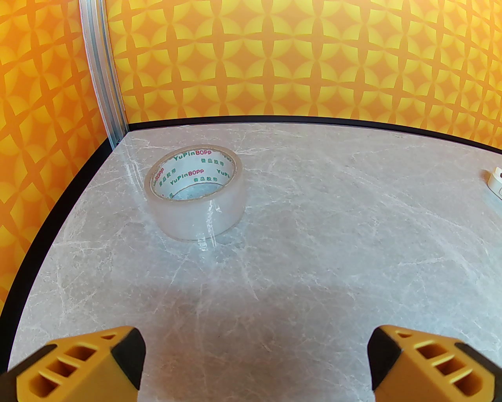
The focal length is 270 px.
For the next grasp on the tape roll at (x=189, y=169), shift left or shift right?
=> left
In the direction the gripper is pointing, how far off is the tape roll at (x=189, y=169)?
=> Still 20.8 centimeters.
